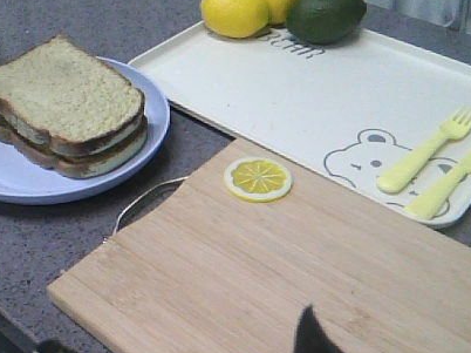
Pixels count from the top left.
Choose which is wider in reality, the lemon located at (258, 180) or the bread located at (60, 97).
the bread
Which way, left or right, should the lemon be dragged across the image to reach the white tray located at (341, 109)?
right
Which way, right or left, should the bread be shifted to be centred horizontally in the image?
right
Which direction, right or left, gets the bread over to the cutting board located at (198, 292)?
right
